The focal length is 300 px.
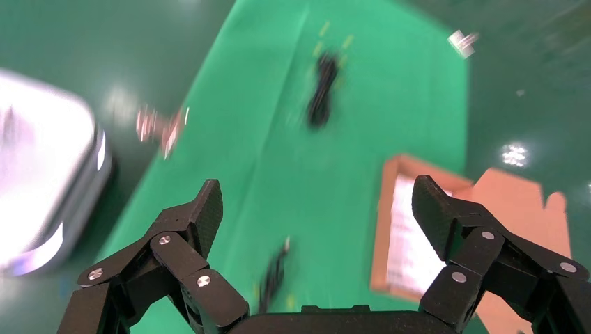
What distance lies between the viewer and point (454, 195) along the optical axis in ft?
1.976

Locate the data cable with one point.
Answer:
[322, 97]

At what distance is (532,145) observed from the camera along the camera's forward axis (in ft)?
2.526

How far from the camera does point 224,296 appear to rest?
0.077 m

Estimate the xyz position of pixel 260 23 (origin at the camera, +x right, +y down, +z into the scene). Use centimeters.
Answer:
(-7.0, -27.8, 57.0)

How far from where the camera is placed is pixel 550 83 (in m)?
0.879

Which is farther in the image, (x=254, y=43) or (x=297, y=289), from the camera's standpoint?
(x=254, y=43)

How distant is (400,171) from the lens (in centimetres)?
57.2

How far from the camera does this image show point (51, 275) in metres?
0.365

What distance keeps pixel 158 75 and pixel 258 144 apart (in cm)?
18.9

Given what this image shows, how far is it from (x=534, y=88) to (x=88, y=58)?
1.055 m

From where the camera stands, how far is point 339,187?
53.5 centimetres

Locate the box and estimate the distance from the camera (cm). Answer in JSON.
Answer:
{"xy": [382, 229], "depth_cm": 53.5}

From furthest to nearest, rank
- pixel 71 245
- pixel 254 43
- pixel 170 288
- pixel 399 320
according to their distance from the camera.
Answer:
pixel 254 43
pixel 71 245
pixel 170 288
pixel 399 320

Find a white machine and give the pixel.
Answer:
[42, 181]

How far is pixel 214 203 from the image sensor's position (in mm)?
136

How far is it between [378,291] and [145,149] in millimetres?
430

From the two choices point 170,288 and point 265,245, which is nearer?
point 170,288

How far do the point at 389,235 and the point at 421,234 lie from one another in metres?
0.076

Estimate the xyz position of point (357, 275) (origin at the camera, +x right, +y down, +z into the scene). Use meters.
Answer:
(0.099, 0.175, 0.502)
